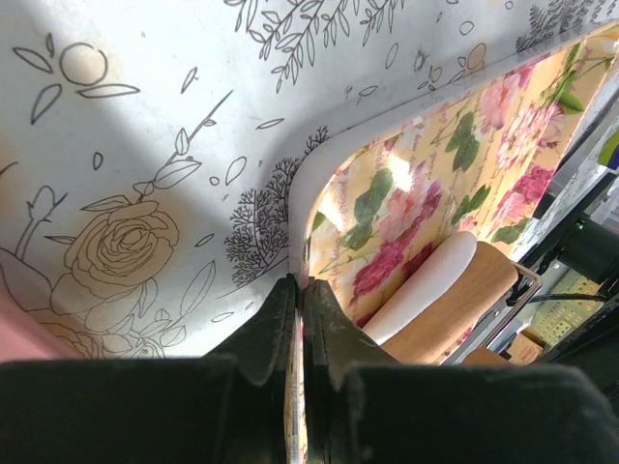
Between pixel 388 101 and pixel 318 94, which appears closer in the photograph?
pixel 318 94

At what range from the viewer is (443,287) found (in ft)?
0.73

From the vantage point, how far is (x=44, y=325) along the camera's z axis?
3.83 inches

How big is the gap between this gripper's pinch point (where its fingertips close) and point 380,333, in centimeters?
8.2

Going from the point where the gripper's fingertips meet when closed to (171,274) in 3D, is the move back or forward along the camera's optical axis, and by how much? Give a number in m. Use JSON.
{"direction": "back", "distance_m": 0.034}

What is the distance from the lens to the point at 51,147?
7.7 cm

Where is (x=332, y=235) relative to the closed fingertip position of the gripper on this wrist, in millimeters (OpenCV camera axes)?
(10, -19, 3)

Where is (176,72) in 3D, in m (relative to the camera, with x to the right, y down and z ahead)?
(-0.027, -0.032, 0.085)

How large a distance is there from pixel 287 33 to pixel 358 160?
5.2 cm

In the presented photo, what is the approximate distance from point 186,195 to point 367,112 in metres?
0.06

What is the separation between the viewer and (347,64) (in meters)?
0.12

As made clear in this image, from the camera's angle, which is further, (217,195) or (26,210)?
(217,195)

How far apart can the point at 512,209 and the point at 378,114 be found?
20.6 cm

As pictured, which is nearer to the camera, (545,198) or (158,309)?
(158,309)

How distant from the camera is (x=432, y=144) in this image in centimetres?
16.7

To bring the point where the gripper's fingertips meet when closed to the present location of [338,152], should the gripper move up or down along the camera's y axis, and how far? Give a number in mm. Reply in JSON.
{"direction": "up", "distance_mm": 44}

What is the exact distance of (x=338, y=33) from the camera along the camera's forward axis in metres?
0.11

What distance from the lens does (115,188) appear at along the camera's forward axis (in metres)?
0.09

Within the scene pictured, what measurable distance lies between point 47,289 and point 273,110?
68mm

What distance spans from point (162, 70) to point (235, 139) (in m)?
0.03

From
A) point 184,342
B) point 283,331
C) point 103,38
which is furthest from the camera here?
point 184,342

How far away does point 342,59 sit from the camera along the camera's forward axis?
11.3 cm

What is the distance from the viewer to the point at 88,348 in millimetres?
110

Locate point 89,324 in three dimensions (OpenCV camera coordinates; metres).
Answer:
(-0.056, 0.024, 0.106)

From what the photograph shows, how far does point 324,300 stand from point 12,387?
0.290 ft

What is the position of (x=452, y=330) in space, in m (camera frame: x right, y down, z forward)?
(0.075, 0.052, 0.218)

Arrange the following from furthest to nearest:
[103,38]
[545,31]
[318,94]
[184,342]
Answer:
1. [545,31]
2. [184,342]
3. [318,94]
4. [103,38]
